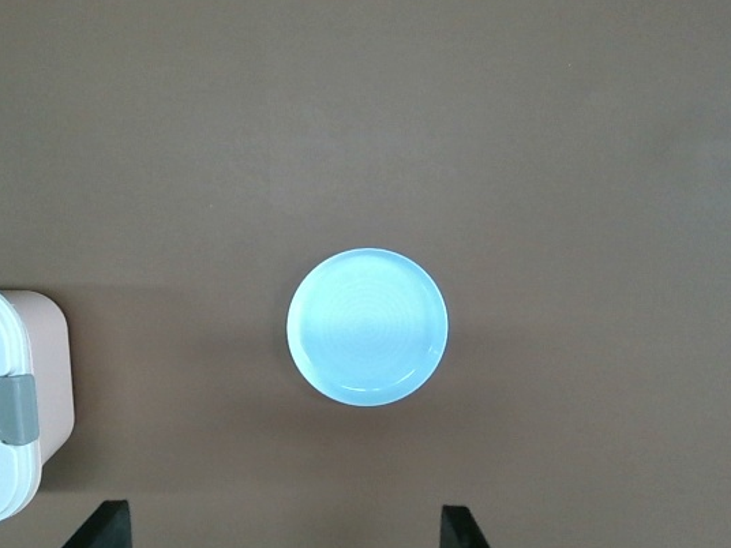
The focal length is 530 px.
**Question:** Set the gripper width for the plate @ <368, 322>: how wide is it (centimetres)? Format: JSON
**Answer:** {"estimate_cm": 18}

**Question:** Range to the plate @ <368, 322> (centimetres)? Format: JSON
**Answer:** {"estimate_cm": 62}

